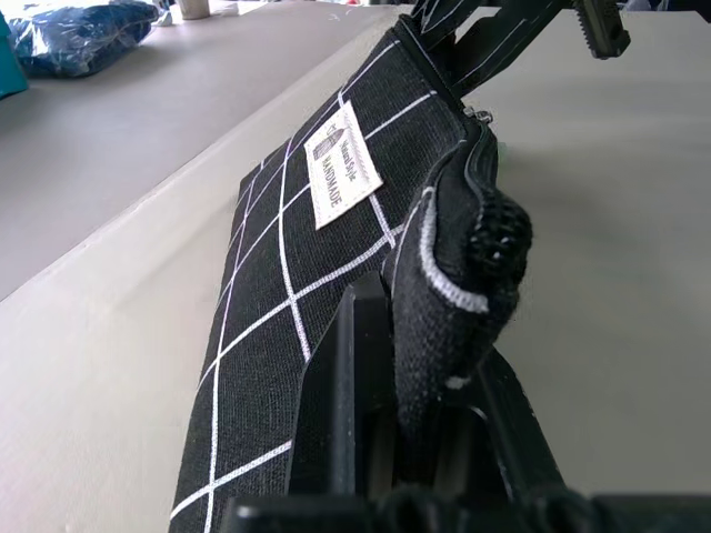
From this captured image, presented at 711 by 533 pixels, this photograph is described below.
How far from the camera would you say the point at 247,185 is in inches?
8.40

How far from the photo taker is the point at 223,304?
16.1 centimetres

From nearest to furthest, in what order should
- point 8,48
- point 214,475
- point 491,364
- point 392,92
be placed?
point 491,364 → point 214,475 → point 392,92 → point 8,48

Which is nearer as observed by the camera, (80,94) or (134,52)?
(80,94)

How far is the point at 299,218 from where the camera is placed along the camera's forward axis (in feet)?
0.480

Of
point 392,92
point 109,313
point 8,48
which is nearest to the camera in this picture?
point 392,92

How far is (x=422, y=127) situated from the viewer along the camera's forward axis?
0.120 meters

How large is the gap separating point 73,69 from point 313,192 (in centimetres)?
35.9

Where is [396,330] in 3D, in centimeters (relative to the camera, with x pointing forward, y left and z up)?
(6.4, -0.6, -0.9)

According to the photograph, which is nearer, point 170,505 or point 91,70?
point 170,505

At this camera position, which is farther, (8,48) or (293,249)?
(8,48)

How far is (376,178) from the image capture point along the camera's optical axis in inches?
4.99

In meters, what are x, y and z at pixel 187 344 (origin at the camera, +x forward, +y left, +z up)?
(0.158, 0.061, -0.027)

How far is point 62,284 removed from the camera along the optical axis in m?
0.182

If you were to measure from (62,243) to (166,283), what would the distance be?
0.065 m

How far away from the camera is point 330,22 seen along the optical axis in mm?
530

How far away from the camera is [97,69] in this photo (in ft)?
1.297

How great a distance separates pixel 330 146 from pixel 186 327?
86mm

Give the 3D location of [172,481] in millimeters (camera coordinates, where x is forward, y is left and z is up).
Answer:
(122, 51, -59)

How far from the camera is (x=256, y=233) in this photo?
6.70 inches

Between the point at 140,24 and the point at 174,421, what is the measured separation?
1.518 ft

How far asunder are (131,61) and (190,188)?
0.277 meters

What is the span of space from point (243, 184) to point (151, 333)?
0.303 ft
